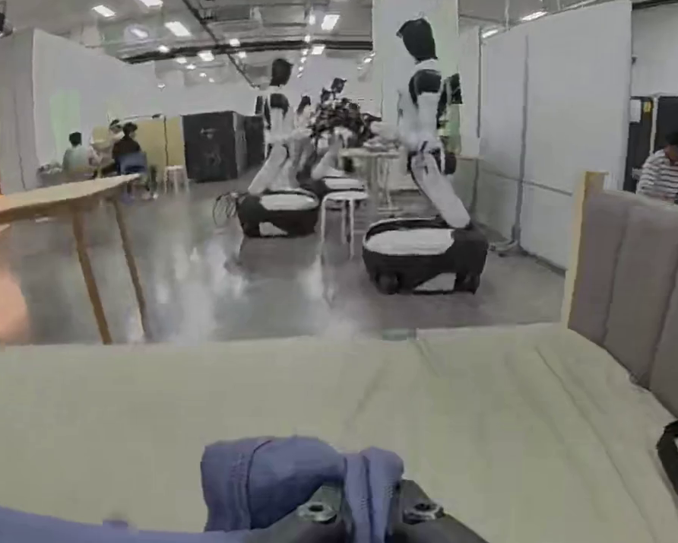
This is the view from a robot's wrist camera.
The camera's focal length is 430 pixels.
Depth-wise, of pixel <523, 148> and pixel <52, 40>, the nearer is pixel <523, 148>.
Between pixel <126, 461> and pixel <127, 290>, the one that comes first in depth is pixel <126, 461>.
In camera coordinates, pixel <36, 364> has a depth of 2.7 ft.
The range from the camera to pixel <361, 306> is 7.5 ft.
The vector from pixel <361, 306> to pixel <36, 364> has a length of 5.5 ft.
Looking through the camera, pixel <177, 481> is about 1.7 ft away.
